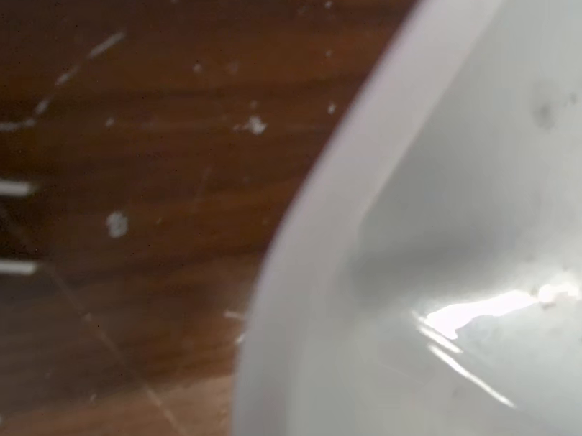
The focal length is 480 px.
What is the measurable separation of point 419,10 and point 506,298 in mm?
73

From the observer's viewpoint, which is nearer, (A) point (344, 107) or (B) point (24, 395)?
(A) point (344, 107)

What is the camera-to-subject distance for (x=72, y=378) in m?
0.124

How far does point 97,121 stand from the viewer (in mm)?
105

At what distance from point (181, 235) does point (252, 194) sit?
1.6 cm

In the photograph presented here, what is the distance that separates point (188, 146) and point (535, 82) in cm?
7.7

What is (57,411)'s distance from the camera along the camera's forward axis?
12.6 centimetres

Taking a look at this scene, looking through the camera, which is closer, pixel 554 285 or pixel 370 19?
pixel 370 19

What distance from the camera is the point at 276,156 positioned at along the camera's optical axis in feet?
0.353

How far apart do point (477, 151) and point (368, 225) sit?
0.031 m

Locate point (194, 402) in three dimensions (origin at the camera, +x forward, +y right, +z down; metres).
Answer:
(0.128, -0.020, 0.040)

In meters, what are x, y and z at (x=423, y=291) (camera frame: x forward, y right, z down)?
(0.120, 0.033, 0.018)

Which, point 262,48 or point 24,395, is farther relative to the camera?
point 24,395

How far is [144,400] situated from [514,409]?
0.312 feet

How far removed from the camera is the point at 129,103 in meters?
0.104

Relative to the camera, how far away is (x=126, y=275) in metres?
0.116

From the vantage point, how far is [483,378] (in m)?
0.128

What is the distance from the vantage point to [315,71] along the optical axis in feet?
0.334

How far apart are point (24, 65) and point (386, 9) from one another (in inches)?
2.56

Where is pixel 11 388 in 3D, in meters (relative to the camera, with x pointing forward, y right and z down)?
(0.124, -0.053, 0.032)

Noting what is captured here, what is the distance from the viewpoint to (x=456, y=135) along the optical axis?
107 millimetres
